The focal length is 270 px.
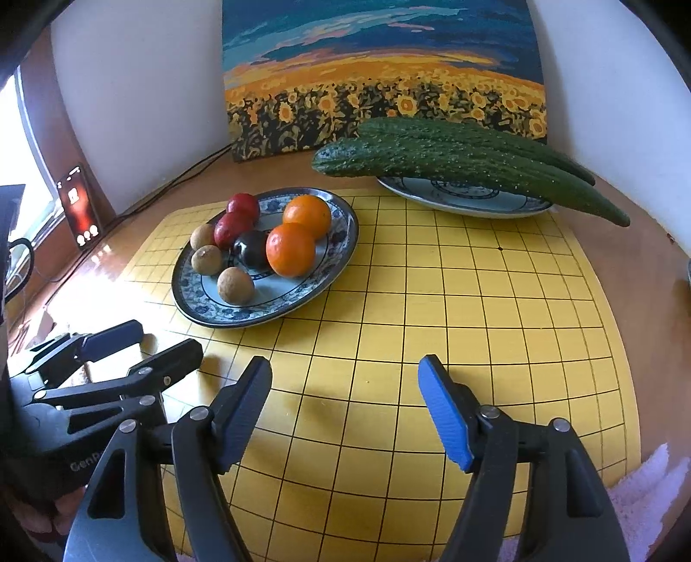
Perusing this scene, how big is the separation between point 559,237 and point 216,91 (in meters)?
0.56

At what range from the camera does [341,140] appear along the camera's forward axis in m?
0.20

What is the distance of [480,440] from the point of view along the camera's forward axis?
61mm

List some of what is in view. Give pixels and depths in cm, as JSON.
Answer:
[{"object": "sunflower painting", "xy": [380, 73], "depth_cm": 26.8}]

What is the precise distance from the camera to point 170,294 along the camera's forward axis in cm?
18.6

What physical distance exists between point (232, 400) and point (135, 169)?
1.760ft

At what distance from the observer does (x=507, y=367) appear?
116mm

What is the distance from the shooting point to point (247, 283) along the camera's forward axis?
153 mm

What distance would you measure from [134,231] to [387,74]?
1.402 ft

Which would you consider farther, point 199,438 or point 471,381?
point 471,381

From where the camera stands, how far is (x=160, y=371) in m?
0.10

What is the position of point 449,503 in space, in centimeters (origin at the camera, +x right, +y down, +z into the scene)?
(4.4, 9.1, 8.0)

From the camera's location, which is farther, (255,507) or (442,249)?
(442,249)

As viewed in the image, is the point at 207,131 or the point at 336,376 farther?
the point at 207,131

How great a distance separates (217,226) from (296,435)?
156 millimetres

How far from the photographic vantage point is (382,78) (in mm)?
272

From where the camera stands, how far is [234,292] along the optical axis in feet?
0.49

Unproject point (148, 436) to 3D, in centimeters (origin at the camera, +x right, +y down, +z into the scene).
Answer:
(-6.2, 4.5, 5.6)
